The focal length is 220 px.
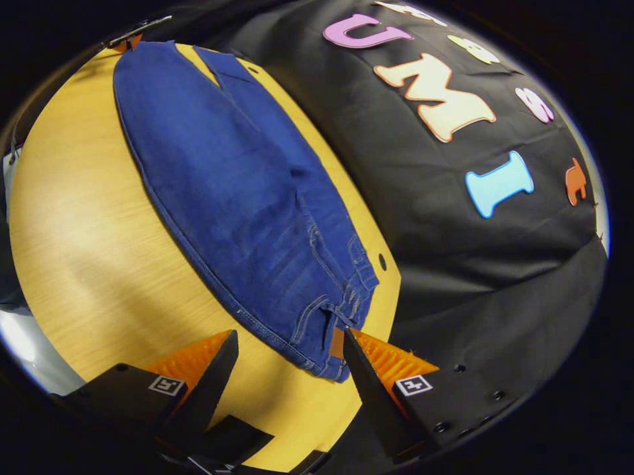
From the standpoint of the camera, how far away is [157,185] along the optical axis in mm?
145

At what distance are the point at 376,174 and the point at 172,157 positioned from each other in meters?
0.568

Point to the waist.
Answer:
(339, 330)

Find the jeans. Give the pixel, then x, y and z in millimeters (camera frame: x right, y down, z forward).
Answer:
(240, 198), at (-86, -51, 225)

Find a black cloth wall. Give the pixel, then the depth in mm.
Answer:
[465,277], 687 mm

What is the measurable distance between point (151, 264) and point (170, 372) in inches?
3.92

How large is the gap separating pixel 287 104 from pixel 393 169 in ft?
1.375

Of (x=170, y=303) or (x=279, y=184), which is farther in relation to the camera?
(x=279, y=184)

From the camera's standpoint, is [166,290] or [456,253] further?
[456,253]

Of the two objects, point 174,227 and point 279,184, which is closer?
point 174,227

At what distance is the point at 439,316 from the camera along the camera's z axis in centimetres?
73.3

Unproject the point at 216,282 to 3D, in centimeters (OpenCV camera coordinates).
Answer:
(-8.6, 4.4, 16.5)

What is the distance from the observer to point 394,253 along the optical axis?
752 millimetres

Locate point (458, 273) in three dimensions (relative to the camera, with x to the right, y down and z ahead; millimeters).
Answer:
(568, 154, 690)

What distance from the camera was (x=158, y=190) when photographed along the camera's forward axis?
14.5 centimetres

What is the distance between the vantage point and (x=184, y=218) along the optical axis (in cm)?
16.0

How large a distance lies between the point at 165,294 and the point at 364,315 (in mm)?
320

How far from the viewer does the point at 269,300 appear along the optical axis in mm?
201

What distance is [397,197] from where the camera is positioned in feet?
2.011

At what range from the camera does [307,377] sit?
0.656 ft
